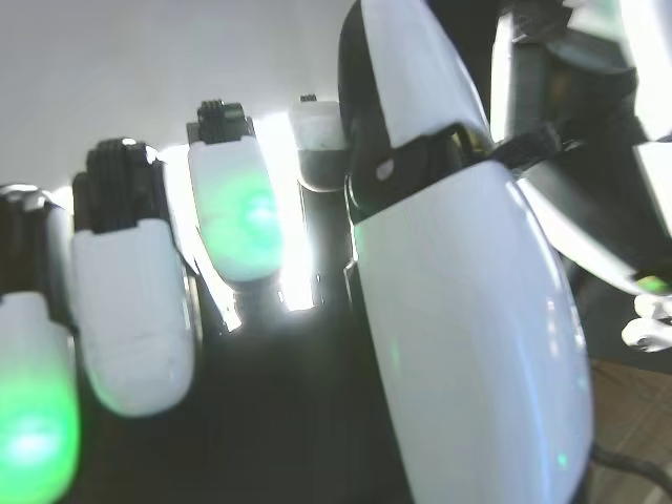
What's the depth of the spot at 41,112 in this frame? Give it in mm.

343 millimetres

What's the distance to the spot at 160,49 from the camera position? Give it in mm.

377 millimetres

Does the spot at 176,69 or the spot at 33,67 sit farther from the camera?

The spot at 176,69

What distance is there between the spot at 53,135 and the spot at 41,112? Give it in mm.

25 millimetres

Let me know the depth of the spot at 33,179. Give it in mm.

364 millimetres

